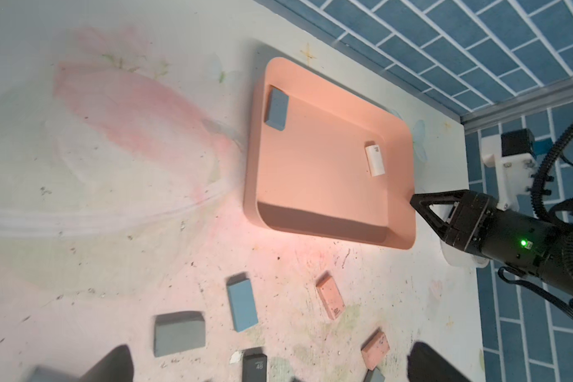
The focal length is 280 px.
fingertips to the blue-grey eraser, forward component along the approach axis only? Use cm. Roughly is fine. Around 29 centimeters to go.
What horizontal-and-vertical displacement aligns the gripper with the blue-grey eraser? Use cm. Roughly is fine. Move the gripper 1 centimeter right and 1 centimeter up.
